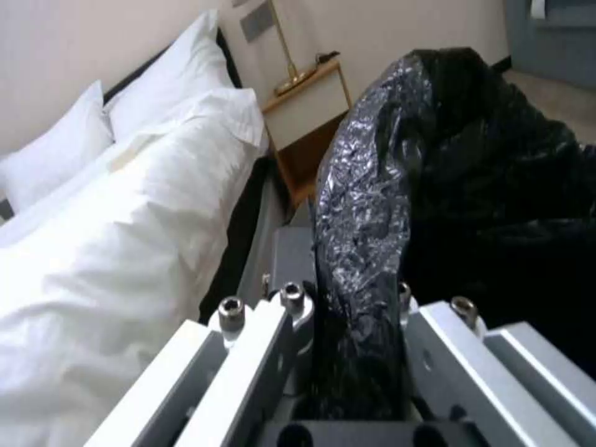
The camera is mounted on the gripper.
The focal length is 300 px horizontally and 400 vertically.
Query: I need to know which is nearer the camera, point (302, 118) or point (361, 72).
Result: point (302, 118)
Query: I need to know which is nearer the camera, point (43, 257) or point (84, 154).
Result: point (43, 257)
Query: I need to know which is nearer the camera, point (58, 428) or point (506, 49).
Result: point (58, 428)
